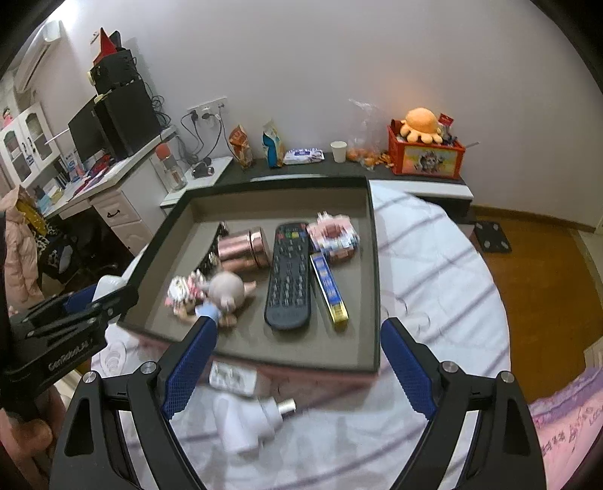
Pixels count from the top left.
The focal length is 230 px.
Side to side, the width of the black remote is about 45 mm.
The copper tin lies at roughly 247 mm from the camera.
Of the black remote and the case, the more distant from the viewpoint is the black remote.
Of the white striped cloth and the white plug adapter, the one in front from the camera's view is the white plug adapter.
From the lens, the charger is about 160 mm away.
